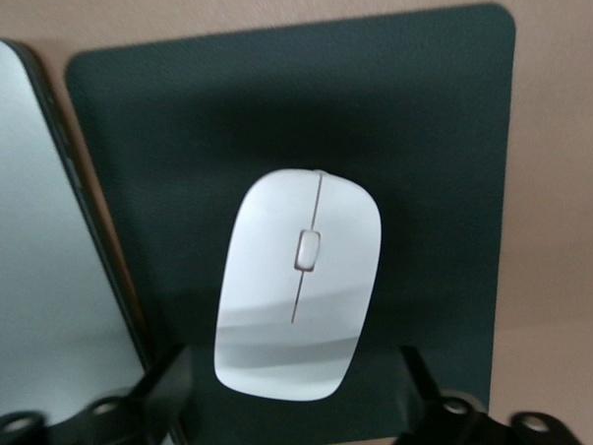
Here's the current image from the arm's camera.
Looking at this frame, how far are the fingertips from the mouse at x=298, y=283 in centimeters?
That's about 3.8 cm.
